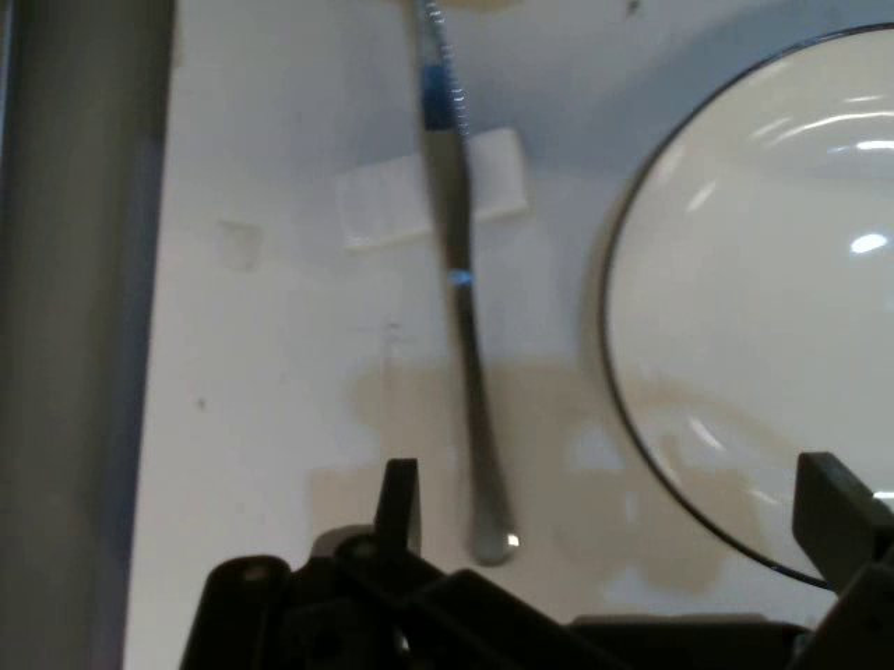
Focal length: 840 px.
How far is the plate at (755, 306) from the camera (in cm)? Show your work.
Actual size ≈ 16.5 cm
Edges: (747, 70), (747, 556)
Size in pixels = 556 − 70 = 486 px
Depth = focal length × actual size / size in pixels = 840 × 16.5 / 486 = 28.5 cm
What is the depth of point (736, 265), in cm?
30.7
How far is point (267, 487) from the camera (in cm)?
35.9
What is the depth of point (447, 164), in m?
0.318
